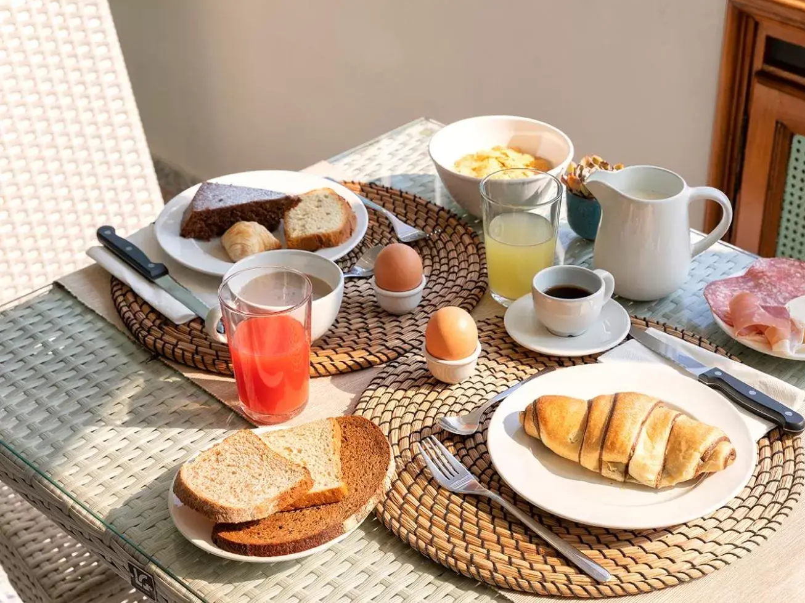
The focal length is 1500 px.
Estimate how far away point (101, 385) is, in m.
1.395
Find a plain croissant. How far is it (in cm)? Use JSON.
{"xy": [628, 438], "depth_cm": 122.9}
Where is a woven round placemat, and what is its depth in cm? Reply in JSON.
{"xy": [515, 545], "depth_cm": 120.4}
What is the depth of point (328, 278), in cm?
146.2
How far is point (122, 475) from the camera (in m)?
1.289
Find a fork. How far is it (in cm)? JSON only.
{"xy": [469, 485], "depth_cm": 124.9}
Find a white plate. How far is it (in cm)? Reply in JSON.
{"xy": [598, 489], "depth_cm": 123.3}
